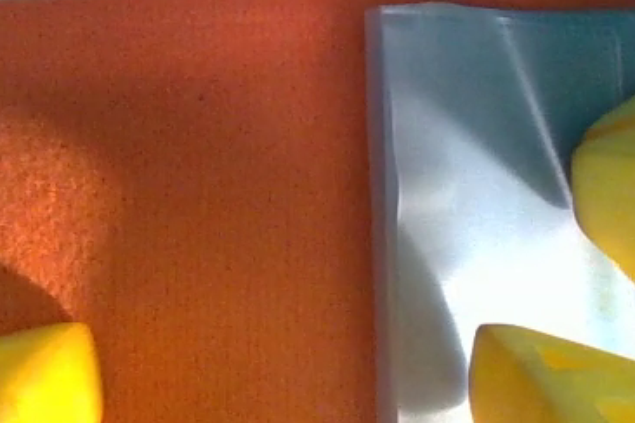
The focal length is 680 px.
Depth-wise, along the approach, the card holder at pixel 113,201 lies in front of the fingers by 11 mm.
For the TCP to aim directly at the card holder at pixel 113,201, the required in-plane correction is 23 mm to the left and 19 mm up.
